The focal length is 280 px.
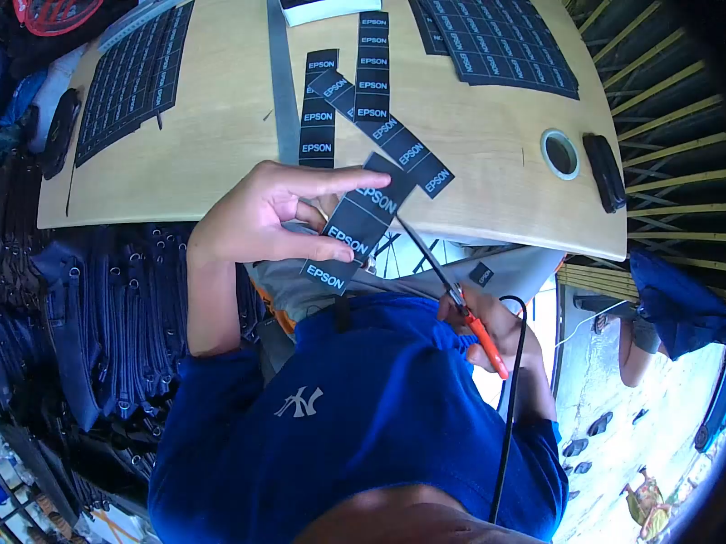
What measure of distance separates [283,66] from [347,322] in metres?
0.41

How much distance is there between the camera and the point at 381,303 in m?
0.50

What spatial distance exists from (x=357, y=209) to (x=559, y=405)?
1.56m

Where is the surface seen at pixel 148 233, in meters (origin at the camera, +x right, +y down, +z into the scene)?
(-0.522, -0.098, 0.529)

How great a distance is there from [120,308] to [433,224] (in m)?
0.61

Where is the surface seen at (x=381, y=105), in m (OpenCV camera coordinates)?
(0.026, -0.188, 0.274)

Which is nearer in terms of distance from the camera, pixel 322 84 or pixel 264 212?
pixel 264 212

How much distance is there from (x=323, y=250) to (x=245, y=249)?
0.06 meters

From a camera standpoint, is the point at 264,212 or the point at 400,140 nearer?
the point at 264,212

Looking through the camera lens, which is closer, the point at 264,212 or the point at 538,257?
the point at 264,212

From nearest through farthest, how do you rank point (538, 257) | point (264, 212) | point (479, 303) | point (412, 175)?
point (264, 212) → point (479, 303) → point (412, 175) → point (538, 257)

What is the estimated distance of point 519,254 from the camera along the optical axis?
0.53 metres

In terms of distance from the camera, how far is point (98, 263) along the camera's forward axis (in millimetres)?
391

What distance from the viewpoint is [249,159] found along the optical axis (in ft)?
0.93

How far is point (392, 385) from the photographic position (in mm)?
265

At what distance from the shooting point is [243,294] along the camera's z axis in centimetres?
84.7

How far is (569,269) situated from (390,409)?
108.5 cm

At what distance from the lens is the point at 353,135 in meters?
0.28

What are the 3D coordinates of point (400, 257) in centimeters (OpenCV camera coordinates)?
(13.8, -5.1, 101.1)

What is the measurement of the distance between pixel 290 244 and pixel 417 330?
1.072ft

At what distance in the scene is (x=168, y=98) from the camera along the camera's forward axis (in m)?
0.28

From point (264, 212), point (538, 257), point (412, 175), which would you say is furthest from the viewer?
point (538, 257)

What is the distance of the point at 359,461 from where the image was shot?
16.4 cm
